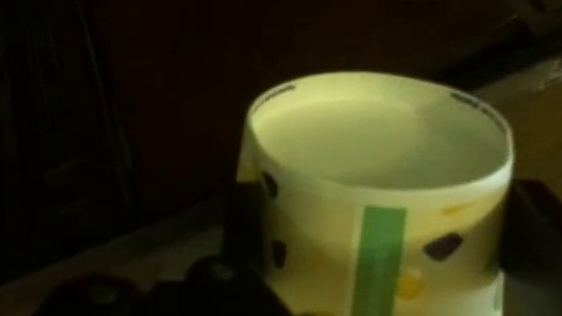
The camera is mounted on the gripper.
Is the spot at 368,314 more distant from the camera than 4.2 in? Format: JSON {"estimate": true}
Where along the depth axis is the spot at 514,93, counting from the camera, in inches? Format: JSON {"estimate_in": 10.2}
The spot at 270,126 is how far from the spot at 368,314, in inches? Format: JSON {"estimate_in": 1.7}
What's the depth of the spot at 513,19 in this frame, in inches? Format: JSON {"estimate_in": 10.9}
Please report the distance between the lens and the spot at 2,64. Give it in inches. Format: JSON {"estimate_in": 13.6}
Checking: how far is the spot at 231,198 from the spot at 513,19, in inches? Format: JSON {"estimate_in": 6.4}
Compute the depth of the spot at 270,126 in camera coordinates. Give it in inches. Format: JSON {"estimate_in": 6.3}
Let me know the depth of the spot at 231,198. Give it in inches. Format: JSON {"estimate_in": 6.1}
